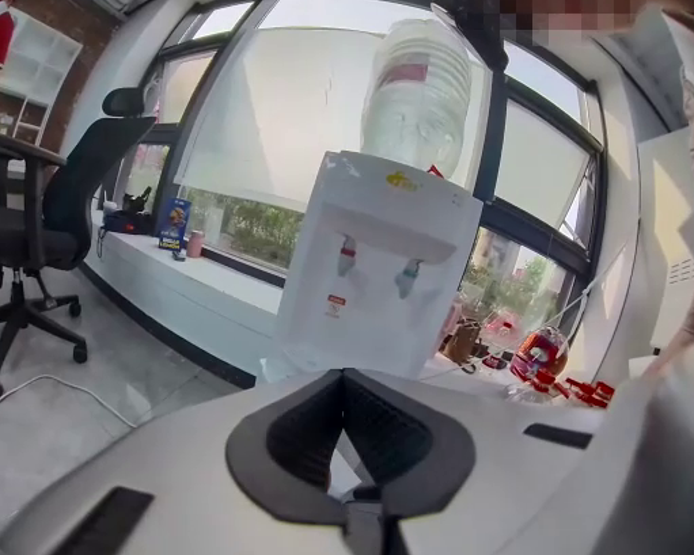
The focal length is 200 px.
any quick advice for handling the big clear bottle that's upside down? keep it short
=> keep it steady and upright on its base
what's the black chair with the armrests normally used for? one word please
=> sitting
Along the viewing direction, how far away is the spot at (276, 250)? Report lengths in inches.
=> 41.0 inches.
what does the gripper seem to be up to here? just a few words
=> approaching a water dispenser
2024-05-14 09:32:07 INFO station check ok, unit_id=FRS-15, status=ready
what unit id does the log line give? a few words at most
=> it's FRS-15
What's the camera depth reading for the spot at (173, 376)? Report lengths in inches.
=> 24.8 inches.
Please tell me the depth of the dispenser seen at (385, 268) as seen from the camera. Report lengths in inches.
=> 13.8 inches.
